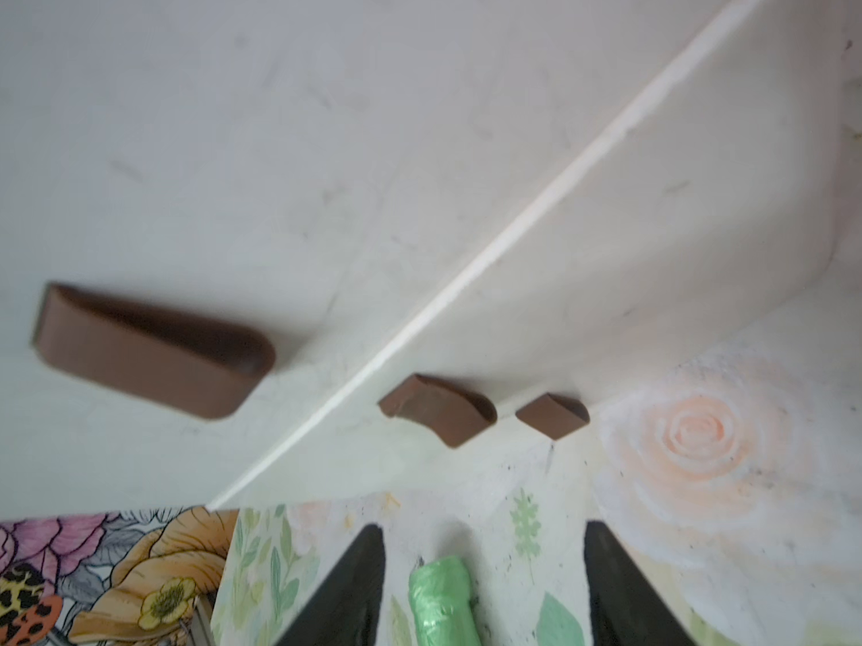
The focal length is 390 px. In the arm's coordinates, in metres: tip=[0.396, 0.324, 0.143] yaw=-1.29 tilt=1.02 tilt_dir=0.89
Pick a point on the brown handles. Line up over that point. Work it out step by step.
Brown handles: pixel (437, 408)
Spot straight below the gripper: (666, 497)
Error right in the image ≈ -0.023 m
Error up in the image ≈ 0.031 m
Image right, in the arm's axes = (cos(yaw), sin(yaw)) = (cos(-1.29), sin(-1.29)) = (0.277, -0.961)
Image up, in the arm's axes = (-sin(yaw), cos(yaw)) = (0.961, 0.277)
Move = error right * image right + error up * image up = -0.023 * (0.277, -0.961) + 0.031 * (0.961, 0.277) = (0.023, 0.031) m
New position = tip + move = (0.396, 0.324) + (0.023, 0.031) = (0.419, 0.355) m
Distance to move = sqrt(0.023^2 + 0.031^2) = 0.039 m
Already lined up (within 0.02 m)? 0.039 >= 0.02, so no
